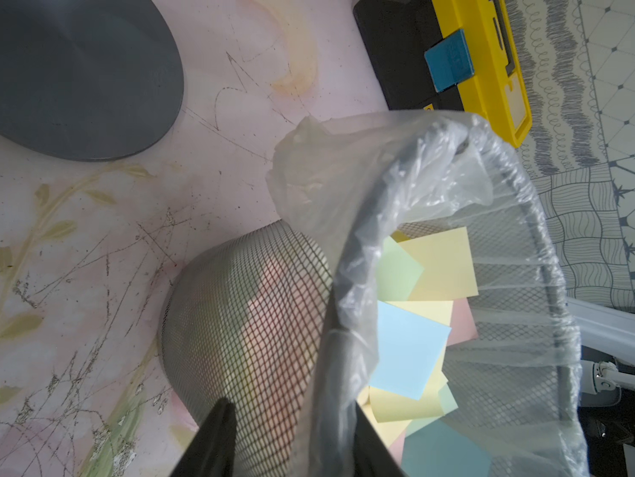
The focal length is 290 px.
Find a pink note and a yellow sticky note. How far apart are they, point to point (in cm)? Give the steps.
Pink note: at (465, 332), depth ≈ 22.5 cm
Yellow sticky note: at (442, 253), depth ≈ 21.0 cm
Offset in the image plane ≈ 6.4 cm
Depth offset = 22.5 - 21.0 = 1.5 cm
Distance = sqrt(offset in the image plane^2 + depth offset^2) = sqrt(6.4^2 + 1.5^2) = 6.6 cm
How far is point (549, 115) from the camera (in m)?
0.559
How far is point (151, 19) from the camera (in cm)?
30.0
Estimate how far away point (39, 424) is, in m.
0.234
